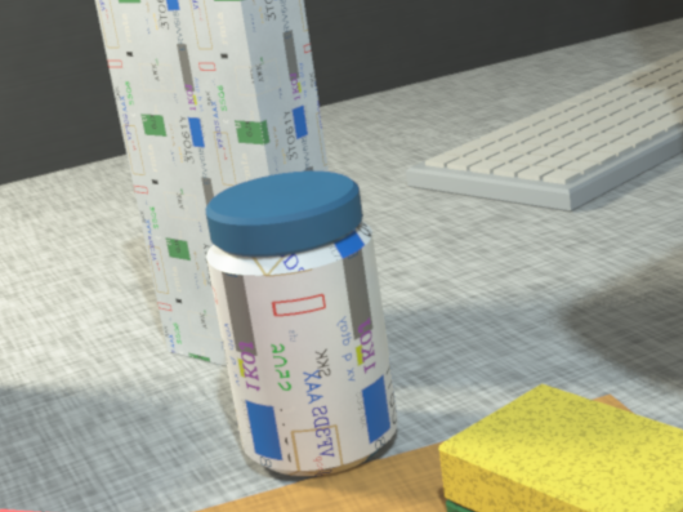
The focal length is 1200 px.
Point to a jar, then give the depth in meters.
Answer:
[302, 321], 0.433 meters

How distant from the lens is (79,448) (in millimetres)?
514

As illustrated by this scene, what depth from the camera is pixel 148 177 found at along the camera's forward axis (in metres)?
0.557

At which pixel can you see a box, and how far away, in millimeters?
(206, 112), 516 millimeters

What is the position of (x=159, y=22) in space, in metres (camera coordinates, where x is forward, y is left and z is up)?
(0.515, 0.078, 0.100)

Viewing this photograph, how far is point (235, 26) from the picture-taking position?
487 millimetres

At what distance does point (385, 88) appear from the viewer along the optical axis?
1077mm

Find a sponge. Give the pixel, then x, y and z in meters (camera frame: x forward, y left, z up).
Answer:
[598, 490], at (0.373, -0.080, -0.073)

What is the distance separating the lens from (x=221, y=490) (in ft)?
1.524

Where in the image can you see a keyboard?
(593, 136)

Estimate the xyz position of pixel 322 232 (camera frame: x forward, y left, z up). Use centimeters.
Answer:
(42.8, 0.7, 0.8)

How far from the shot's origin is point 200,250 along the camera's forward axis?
1.810 feet

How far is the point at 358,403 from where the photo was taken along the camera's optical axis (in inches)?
17.76

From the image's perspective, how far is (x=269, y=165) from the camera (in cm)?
50.5
